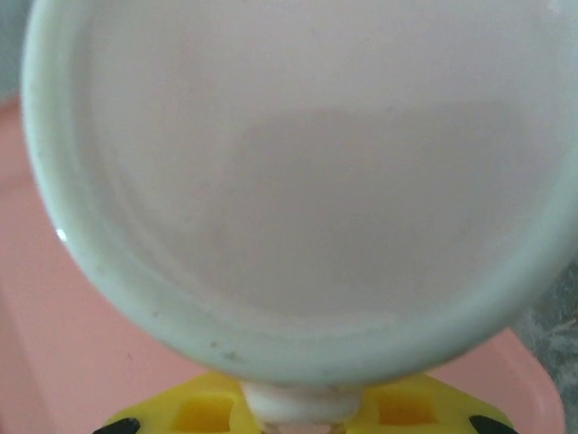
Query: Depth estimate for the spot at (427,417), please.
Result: Maybe 62 mm.
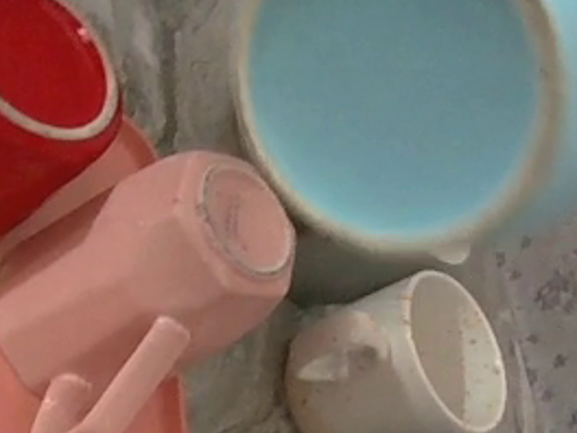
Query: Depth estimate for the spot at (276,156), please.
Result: Maybe 147 mm.
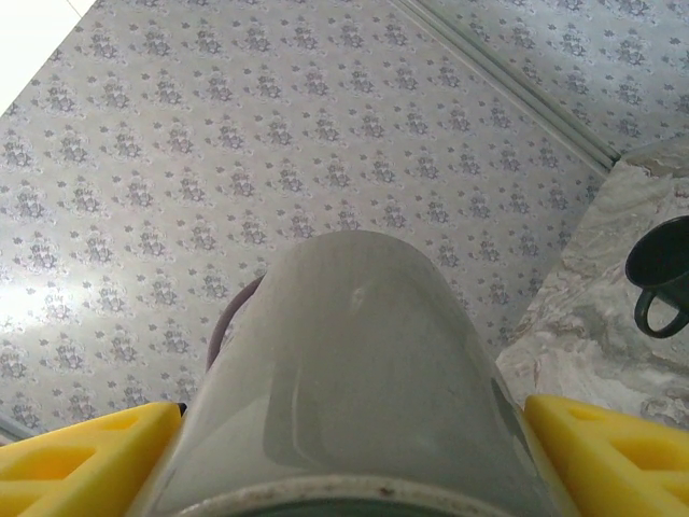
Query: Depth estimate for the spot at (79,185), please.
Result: Maybe 702 mm.
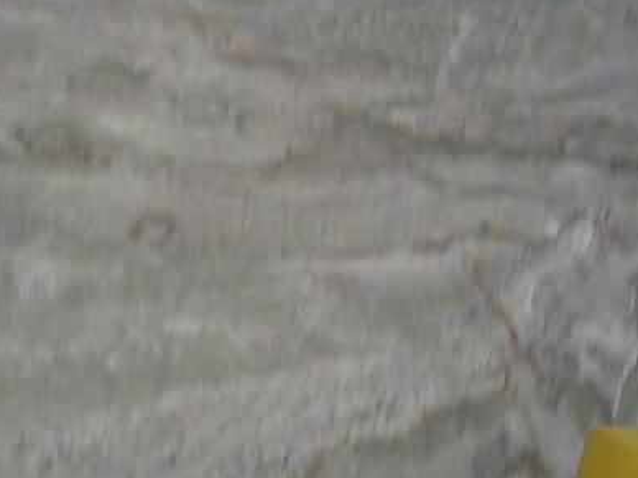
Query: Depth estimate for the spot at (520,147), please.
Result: Maybe 231 mm.
